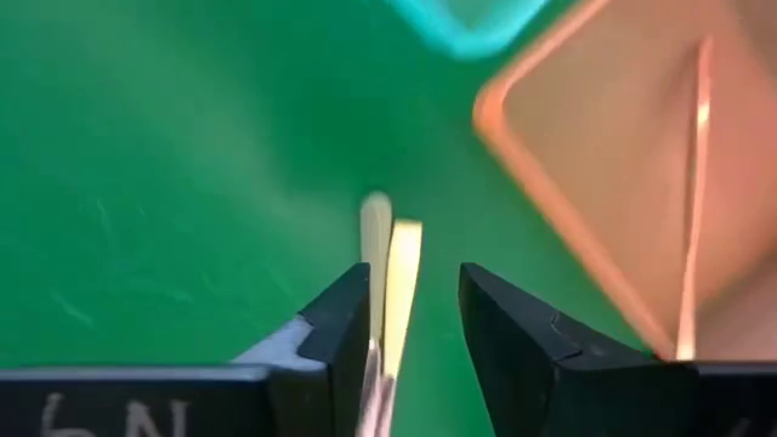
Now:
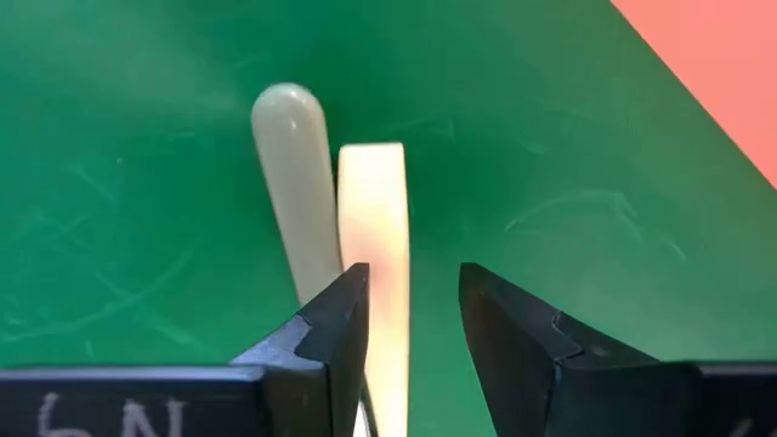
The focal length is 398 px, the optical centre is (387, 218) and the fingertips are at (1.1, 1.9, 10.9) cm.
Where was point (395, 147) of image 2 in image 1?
[418, 223]
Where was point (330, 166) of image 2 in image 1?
[390, 231]
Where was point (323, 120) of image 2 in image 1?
[391, 209]
